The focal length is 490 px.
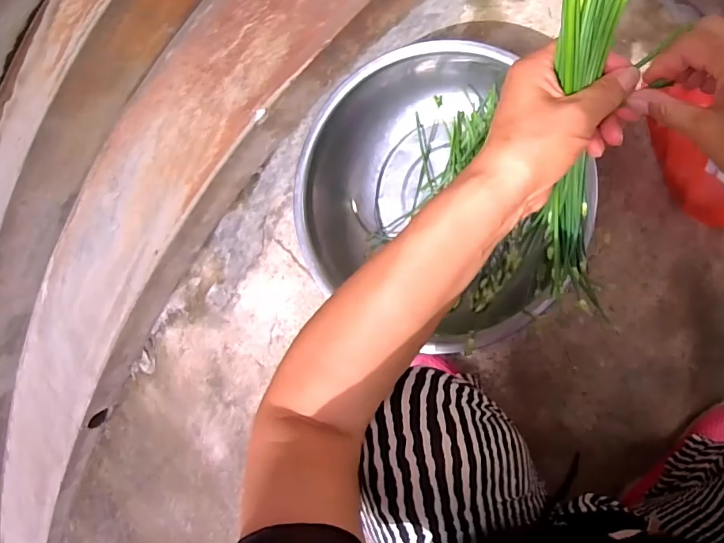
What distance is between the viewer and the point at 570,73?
9.53 inches

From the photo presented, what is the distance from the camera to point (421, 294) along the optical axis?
0.905 feet

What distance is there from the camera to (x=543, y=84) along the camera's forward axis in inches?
9.73

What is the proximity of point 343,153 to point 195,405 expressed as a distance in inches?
21.58

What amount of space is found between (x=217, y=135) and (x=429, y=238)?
19.92 inches

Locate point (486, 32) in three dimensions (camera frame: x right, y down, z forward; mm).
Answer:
(156, -340, 617)

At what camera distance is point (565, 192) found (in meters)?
0.296

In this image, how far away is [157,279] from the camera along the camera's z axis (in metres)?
0.771

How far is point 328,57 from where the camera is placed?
635 millimetres

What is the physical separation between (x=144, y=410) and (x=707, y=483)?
98.4 cm

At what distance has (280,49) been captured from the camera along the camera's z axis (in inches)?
24.83

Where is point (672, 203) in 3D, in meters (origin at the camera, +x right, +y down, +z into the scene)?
(0.396, -0.093, 0.536)

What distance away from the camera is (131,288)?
762 millimetres

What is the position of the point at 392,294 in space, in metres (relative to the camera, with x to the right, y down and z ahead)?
(0.017, 0.013, 0.277)

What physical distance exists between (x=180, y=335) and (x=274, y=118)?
16.88 inches

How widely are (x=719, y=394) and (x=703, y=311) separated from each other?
0.128 m

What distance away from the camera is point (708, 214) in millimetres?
470

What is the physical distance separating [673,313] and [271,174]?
0.626 meters
